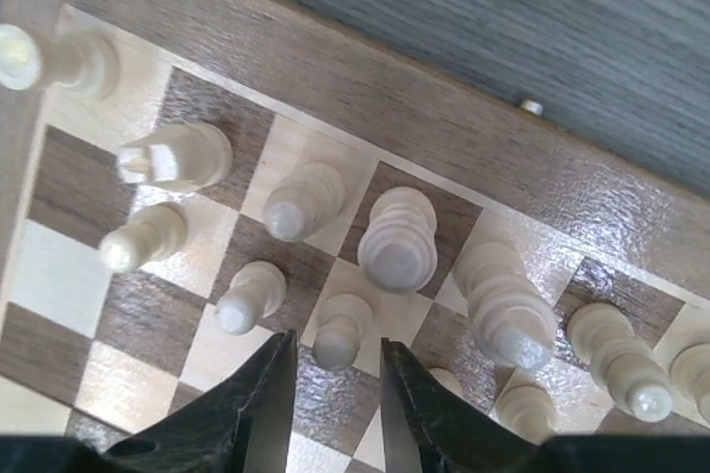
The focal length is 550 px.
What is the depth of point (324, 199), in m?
0.13
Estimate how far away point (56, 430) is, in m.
0.19
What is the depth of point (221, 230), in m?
0.16
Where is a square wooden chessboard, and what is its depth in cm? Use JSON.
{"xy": [93, 351], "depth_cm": 17.7}
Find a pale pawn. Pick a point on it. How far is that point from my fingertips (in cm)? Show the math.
Where the fingertips would meet: pixel (334, 351), depth: about 14.9 cm
Pale pawn: pixel (602, 337), depth: about 13.6 cm
Forward = object depth - fingertip depth = 13.6 - 14.9 = -1.3 cm
Right of the fingertips: about 6.7 cm
Down from the fingertips: about -0.5 cm
Total distance = sqrt(forward^2 + right^2 + down^2) = sqrt((-1.3)^2 + 6.7^2 + (-0.5)^2) = 6.8 cm
